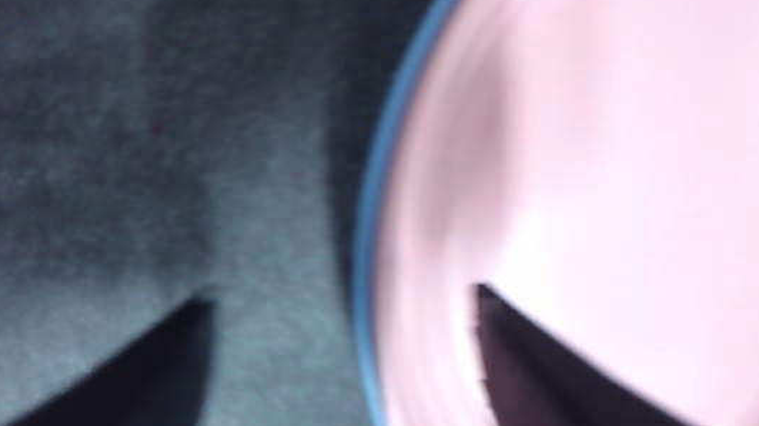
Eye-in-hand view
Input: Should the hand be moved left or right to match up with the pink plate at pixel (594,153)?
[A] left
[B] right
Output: [B]
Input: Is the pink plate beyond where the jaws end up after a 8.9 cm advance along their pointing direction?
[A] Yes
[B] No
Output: [B]
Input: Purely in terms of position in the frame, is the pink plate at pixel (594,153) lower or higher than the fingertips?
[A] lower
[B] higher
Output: [B]
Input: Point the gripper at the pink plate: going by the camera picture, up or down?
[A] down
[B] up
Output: [B]
